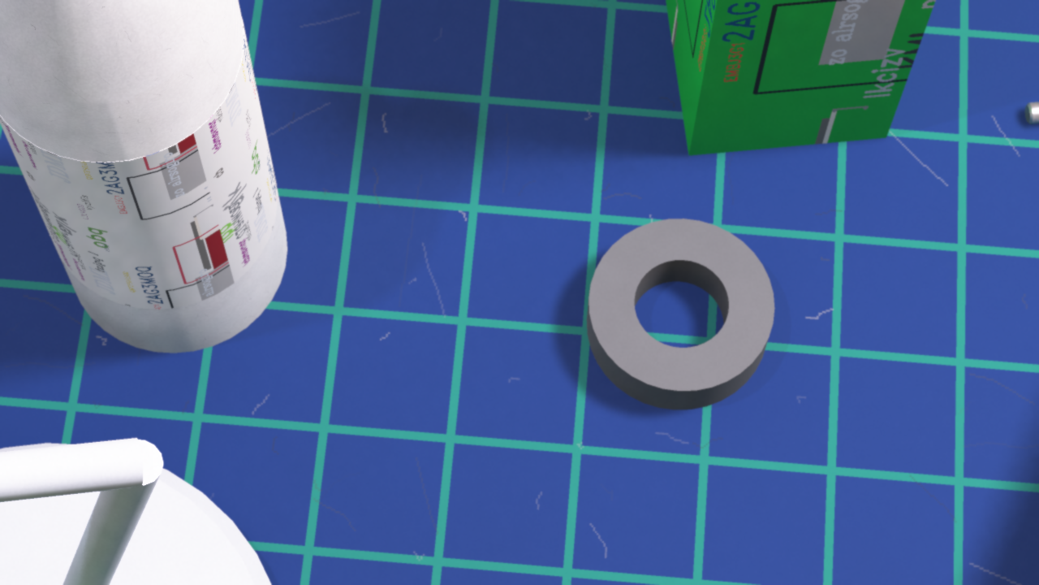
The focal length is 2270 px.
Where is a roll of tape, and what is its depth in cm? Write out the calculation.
Position in the image: (699, 266)
Endpoints: (667, 408), (692, 220)
Apparent size = sqrt((692 - 667)^2 + (408 - 220)^2) = 190 px
Physical size ≈ 6.5 cm
Distance = focal length * physical size / apparent size = 2270 * 6.5 / 190 = 77.7 cm
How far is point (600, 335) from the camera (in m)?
0.76
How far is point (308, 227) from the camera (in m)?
0.80
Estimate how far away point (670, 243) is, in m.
0.78
